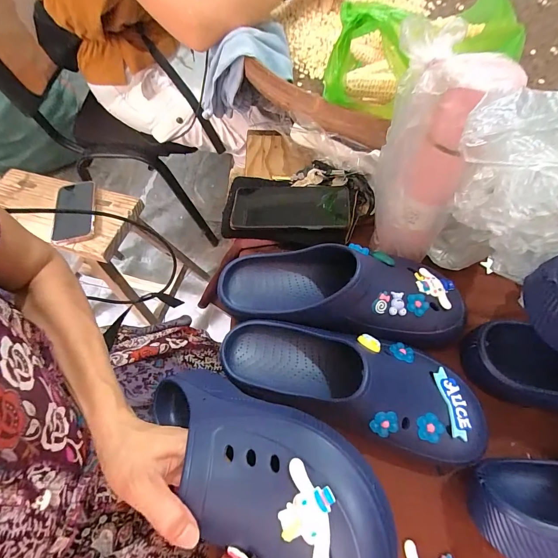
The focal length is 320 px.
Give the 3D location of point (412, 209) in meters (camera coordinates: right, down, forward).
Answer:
(0.154, -0.081, 0.369)

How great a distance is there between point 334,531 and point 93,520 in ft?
0.862

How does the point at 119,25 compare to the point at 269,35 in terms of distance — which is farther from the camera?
the point at 119,25

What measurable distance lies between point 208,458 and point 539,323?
286 mm

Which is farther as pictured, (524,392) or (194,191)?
(194,191)

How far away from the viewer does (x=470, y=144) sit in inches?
7.60

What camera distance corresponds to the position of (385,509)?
0.219 meters

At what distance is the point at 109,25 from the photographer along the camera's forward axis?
0.705 meters

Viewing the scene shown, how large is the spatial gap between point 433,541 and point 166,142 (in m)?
0.973

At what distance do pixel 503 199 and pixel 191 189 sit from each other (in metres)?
1.371

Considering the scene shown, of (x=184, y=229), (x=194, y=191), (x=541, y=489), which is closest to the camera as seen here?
(x=541, y=489)

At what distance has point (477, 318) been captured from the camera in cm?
42.4

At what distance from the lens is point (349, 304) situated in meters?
0.345

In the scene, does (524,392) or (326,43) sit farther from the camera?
(326,43)

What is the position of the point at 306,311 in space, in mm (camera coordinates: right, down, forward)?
(31, 35, 362)

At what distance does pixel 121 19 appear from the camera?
70.7 centimetres

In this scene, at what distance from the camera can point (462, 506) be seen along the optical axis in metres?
0.328

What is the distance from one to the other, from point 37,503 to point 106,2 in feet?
2.811

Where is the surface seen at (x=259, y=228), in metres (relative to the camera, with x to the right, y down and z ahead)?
(-0.028, -0.072, 0.456)

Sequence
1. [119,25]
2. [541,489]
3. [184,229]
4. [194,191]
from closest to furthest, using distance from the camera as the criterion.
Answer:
[541,489]
[119,25]
[184,229]
[194,191]

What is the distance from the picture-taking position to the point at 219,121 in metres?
0.814

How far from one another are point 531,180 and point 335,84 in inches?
10.41

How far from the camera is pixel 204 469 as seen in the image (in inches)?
9.65
